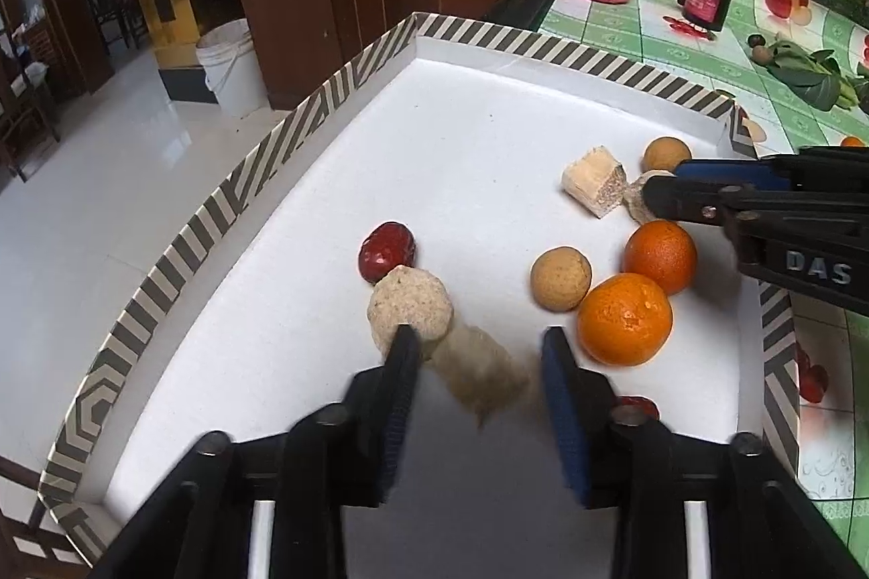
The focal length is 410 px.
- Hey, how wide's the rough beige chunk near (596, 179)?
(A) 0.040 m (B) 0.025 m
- (B) 0.025 m
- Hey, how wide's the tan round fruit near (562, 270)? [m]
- 0.022 m
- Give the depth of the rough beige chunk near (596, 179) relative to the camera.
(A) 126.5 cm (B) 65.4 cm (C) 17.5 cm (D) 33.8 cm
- (C) 17.5 cm
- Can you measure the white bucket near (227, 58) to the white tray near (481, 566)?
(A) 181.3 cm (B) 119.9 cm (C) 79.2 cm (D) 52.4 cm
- (A) 181.3 cm
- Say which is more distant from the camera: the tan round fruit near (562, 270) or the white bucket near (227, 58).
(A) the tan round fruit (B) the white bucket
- (B) the white bucket
